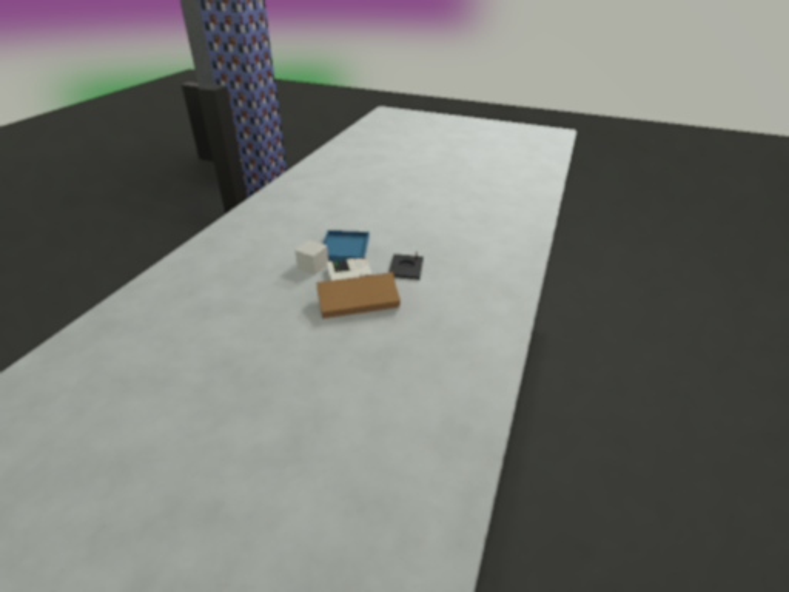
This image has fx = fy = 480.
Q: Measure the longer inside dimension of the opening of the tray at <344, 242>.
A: Around 11 centimetres
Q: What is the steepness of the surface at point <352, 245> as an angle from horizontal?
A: Around 1 deg
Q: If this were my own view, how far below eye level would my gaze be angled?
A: Around 37 deg
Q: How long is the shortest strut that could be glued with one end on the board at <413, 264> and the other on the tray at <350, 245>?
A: Around 6 centimetres
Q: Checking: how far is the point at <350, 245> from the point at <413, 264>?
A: Around 16 centimetres
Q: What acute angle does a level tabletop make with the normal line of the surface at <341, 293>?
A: Around 73 deg
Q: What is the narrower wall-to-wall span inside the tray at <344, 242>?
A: Around 9 centimetres
